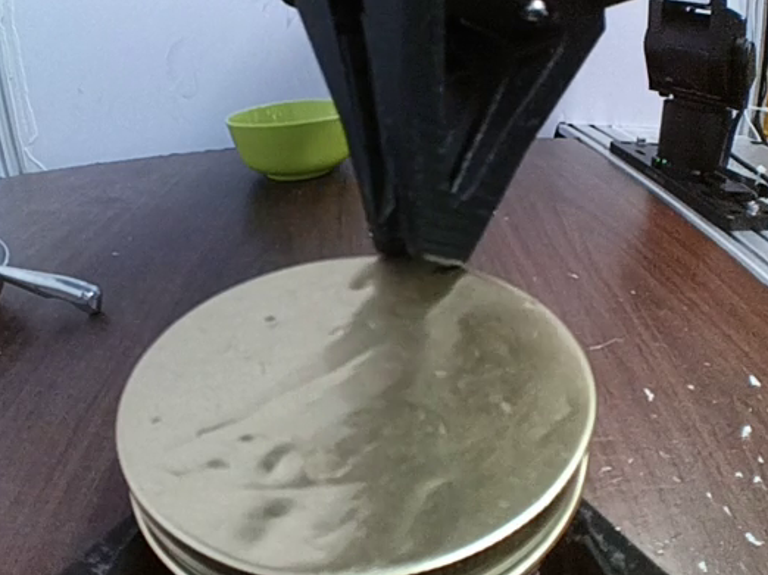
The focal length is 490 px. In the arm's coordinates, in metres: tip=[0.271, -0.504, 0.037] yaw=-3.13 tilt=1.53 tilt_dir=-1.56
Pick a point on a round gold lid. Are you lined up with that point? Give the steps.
Round gold lid: at (350, 421)
Going straight down, the gripper lands at: (363, 524)
Error right in the image ~ 0.001 m
Error up in the image ~ -0.008 m, ignoring height (the point only appears above the landing spot because of the viewpoint)
Image right, in the arm's axes = (cos(yaw), sin(yaw)) = (cos(-3.13), sin(-3.13)) = (-1.000, -0.012)
Image up, in the arm's axes = (-sin(yaw), cos(yaw)) = (0.012, -1.000)
Move = error right * image right + error up * image up = 0.001 * (-1.000, -0.012) + (-0.008) * (0.012, -1.000) = (-0.001, 0.008) m
Target = tip + move = (0.271, -0.504) + (-0.001, 0.008) = (0.270, -0.496) m
Length of the move = sqrt((-0.001)**2 + 0.008**2) = 0.008 m
Lined up (within 0.02 m)? 0.008 < 0.02, so yes
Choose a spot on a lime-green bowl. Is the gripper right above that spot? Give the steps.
Lime-green bowl: at (292, 141)
Going straight down, the gripper lands at: (363, 524)
Error right in the image ~ -0.051 m
Error up in the image ~ 0.304 m
Image right, in the arm's axes = (cos(yaw), sin(yaw)) = (cos(-3.13), sin(-3.13)) = (-1.000, -0.012)
Image up, in the arm's axes = (-sin(yaw), cos(yaw)) = (0.012, -1.000)
Move = error right * image right + error up * image up = -0.051 * (-1.000, -0.012) + 0.304 * (0.012, -1.000) = (0.055, -0.303) m
Target = tip + move = (0.271, -0.504) + (0.055, -0.303) = (0.326, -0.807) m
Length of the move = sqrt(0.055**2 + (-0.303)**2) = 0.308 m
Lined up (within 0.02 m)? 0.308 >= 0.02, so no
